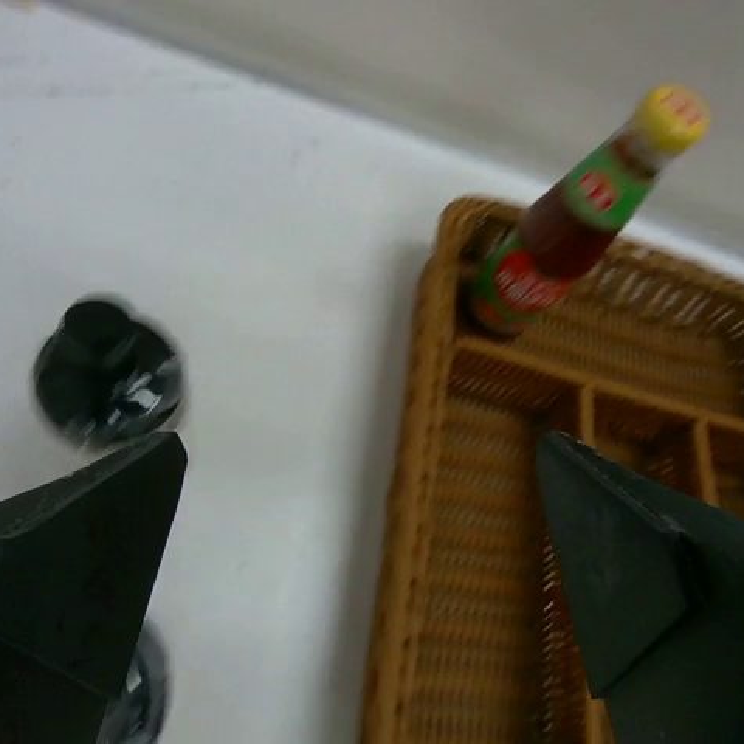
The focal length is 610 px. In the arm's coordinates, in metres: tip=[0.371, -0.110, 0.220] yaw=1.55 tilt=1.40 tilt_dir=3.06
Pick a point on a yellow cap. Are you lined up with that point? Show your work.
Yellow cap: pixel (671, 117)
Spot straight below the gripper: (248, 591)
Error right in the picture ≈ 0.146 m
Error up in the picture ≈ 0.179 m
Picture right, in the arm's axes = (cos(yaw), sin(yaw)) = (cos(1.55), sin(1.55)) = (0.021, 1.000)
Picture up, in the arm's axes = (-sin(yaw), cos(yaw)) = (-1.000, 0.021)
Move = error right · picture right + error up · picture up = 0.146 · (0.021, 1.000) + 0.179 · (-1.000, 0.021) = (-0.176, 0.150) m
Target = tip + move = (0.371, -0.110) + (-0.176, 0.150) = (0.195, 0.040) m
Distance to move = √((-0.176)² + 0.150²) = 0.231 m
Lined up (within 0.02 m)? 0.231 ≥ 0.02, so no
